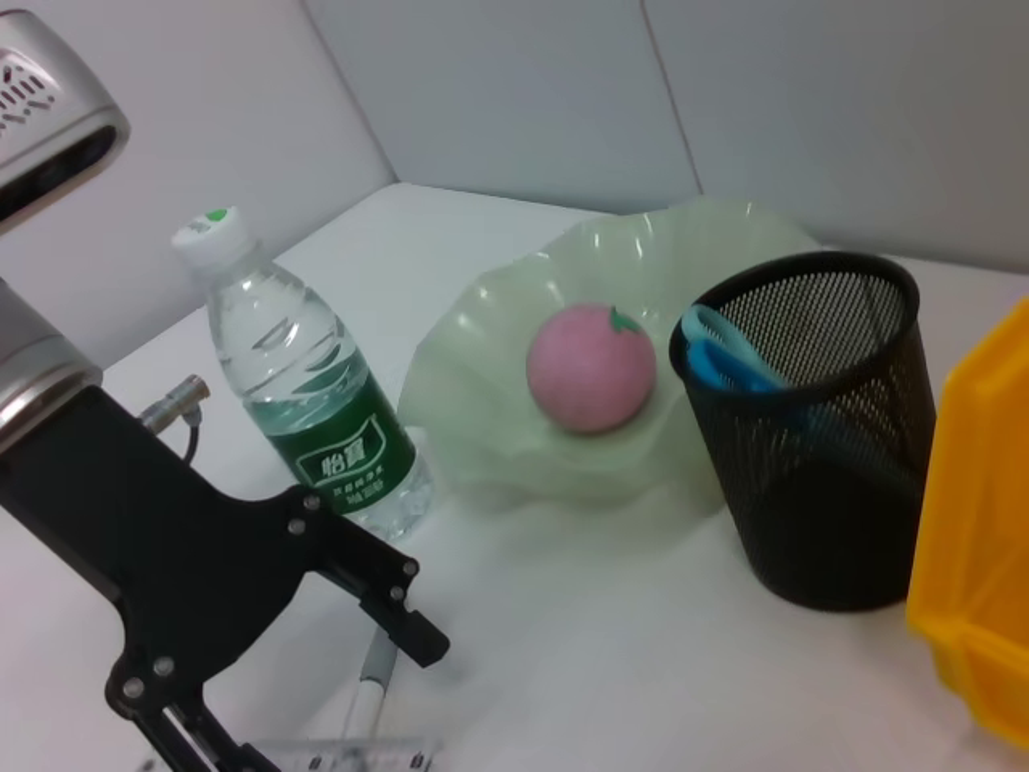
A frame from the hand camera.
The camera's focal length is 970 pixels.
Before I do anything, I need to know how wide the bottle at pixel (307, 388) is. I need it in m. around 0.059 m
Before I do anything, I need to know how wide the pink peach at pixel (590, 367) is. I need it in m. around 0.063 m
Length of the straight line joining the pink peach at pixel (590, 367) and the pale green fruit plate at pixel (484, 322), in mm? around 100 mm
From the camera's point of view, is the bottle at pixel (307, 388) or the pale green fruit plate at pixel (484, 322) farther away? the pale green fruit plate
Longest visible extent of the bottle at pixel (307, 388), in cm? around 17.9 cm
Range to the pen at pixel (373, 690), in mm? around 398 mm
